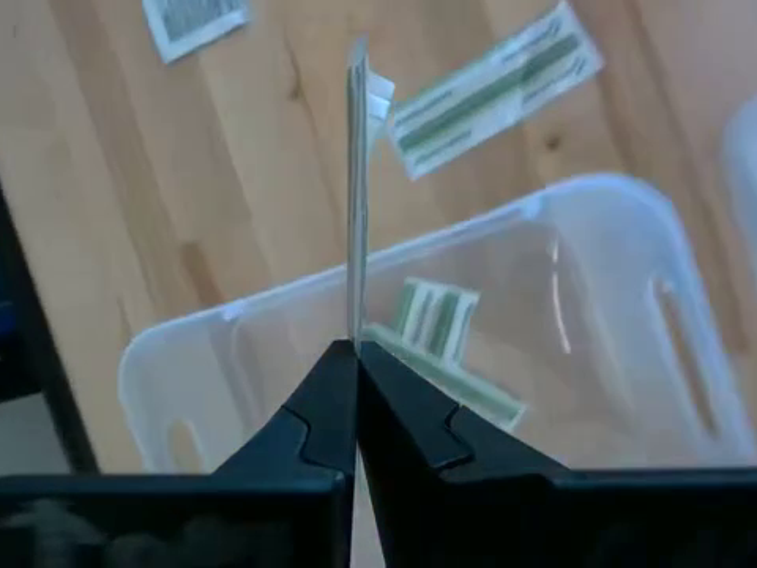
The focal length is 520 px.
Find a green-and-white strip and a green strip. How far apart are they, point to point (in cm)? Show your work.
Green-and-white strip: at (548, 57), depth ≈ 21.8 cm
Green strip: at (519, 76), depth ≈ 22.2 cm
Offset across the image ≈ 1.3 cm
Depth offset = 22.2 − 21.8 = 0.4 cm
Total distance = √(offset across the image² + depth offset²) = √(1.3² + 0.4²) = 1.4 cm
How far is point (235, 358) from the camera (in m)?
0.271
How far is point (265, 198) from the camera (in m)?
0.257
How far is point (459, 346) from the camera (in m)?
0.238
